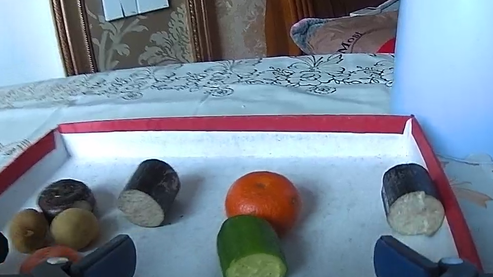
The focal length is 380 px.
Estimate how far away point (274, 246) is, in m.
0.183
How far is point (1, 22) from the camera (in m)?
0.752
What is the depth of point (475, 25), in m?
0.246
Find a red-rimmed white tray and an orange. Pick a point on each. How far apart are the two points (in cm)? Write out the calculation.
Red-rimmed white tray: at (335, 157), depth ≈ 29.2 cm
Orange: at (267, 194), depth ≈ 21.4 cm
Difference across the image ≈ 5.9 cm
Depth difference = 29.2 - 21.4 = 7.8 cm
Straight-line distance = sqrt(difference across the image^2 + depth difference^2) = sqrt(5.9^2 + 7.8^2) = 9.8 cm
